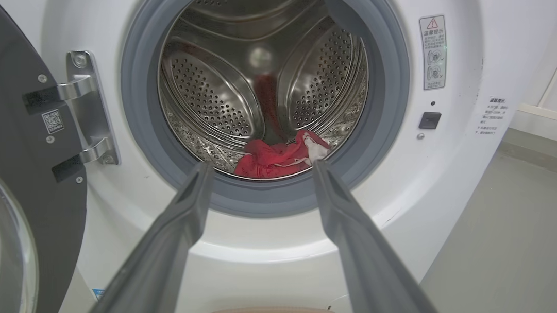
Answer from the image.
Query: Given point (298, 169) and point (102, 44), return the one closer to the camera. Answer in a sentence.
Result: Between point (298, 169) and point (102, 44), the one more in the foreground is point (102, 44).
Query: From point (298, 169), how far is point (520, 61), in centimetres? Answer in a sentence.
Result: In the real scene, point (298, 169) and point (520, 61) are separated by 35.5 cm, point to point.
Query: How much is the distance from point (102, 44) to point (220, 45), in centimetres? Answer in a sentence.
Result: The segment joining point (102, 44) and point (220, 45) has a length of 38.5 cm.
Query: Order point (220, 45) and point (476, 77) by distance to the camera: which is closest? Answer in a sentence.
Result: Depth-wise, of point (220, 45) and point (476, 77), the nearer is point (476, 77).
Query: distance point (476, 77) and point (456, 279)
I need it in centimetres. Answer in a sentence.
Result: Taking depth into account, point (476, 77) and point (456, 279) are 61.6 cm apart.
Query: Is point (234, 129) further away from the camera than point (520, 61)? Yes or no?
Result: yes
Query: the camera and point (456, 279) more than 40 cm apart? Yes or no?
Result: yes
